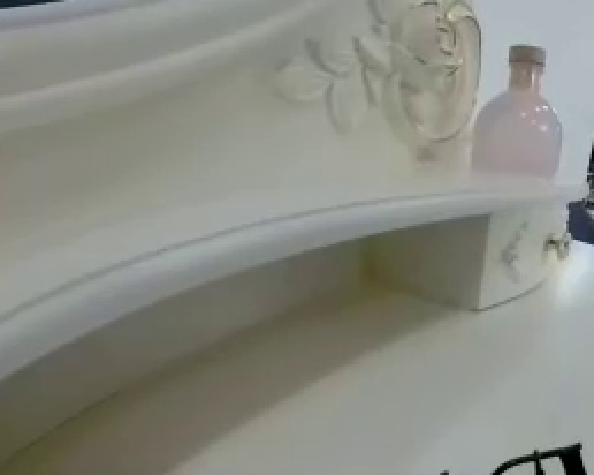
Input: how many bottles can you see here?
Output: there's one bottle.
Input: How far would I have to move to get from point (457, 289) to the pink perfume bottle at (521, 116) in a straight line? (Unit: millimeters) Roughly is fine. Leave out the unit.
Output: 154
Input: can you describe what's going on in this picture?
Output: it's a close view of a cream-white piece of furniture with a curved raised shelf, carved floral decoration and a small drawer on the right. a pinkish container stands on the shelf, and something black pokes in at the bottom right corner.
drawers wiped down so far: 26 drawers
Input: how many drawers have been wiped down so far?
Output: 26 drawers have been wiped down so far.
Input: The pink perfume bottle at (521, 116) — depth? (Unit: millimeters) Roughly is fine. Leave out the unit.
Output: 249
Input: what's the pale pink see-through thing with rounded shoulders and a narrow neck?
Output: a pink bottle
